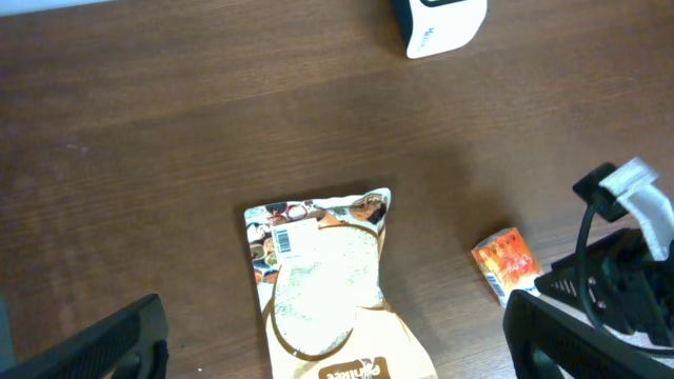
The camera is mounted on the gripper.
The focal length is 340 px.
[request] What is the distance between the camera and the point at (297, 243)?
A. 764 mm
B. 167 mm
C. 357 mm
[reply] C
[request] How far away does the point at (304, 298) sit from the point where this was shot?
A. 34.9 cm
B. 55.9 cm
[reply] A
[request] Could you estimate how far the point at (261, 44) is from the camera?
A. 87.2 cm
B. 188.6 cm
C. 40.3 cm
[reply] C
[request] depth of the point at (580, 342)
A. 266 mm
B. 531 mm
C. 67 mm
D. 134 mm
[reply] C
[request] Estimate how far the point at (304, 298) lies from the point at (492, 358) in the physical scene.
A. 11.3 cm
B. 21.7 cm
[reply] B
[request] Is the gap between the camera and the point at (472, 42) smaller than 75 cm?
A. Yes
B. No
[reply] A
